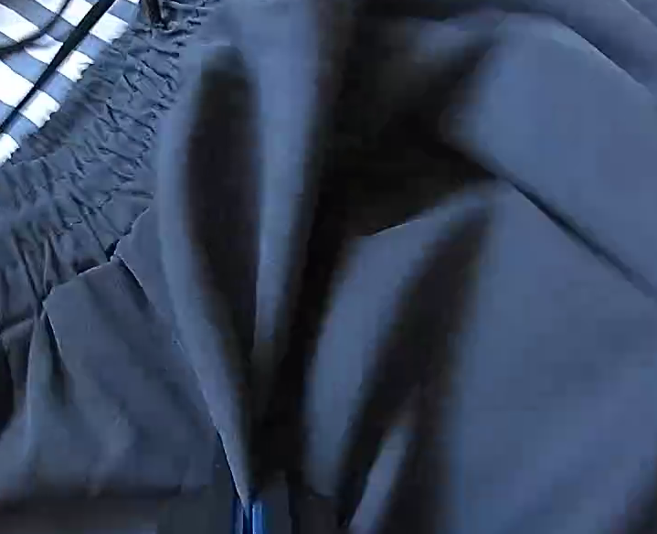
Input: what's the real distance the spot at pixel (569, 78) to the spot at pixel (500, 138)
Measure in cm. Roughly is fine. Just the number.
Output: 3
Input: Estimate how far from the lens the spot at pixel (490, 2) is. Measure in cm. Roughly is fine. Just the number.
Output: 15
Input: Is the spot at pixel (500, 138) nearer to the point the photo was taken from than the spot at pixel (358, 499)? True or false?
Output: False
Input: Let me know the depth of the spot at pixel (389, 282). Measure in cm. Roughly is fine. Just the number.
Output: 12
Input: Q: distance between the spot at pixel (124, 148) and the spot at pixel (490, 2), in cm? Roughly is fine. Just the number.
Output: 12
